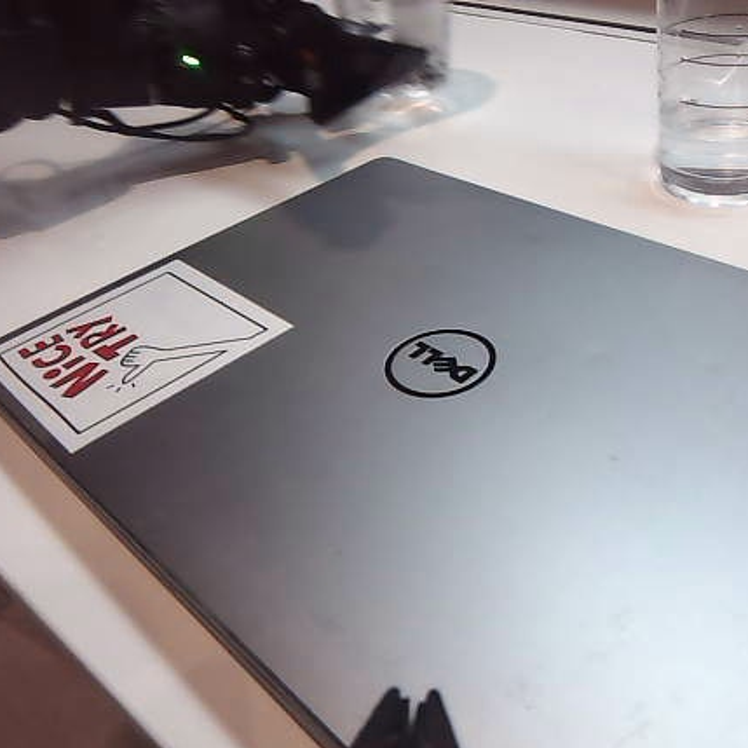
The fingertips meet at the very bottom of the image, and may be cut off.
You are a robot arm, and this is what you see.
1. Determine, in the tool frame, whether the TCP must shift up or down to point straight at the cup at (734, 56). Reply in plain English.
In the gripper frame, pointing straight at the cup at (734, 56) requires the gripper to move up.
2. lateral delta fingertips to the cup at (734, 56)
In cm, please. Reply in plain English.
The horizontal offset in the image from the tool tip to the cup at (734, 56) is 10.9 centimeters right.
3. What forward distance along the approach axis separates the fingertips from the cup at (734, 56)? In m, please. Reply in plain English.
The forward offset of the cup at (734, 56) from the gripper's fingertips along the gripper's axis is 0.322 meters.
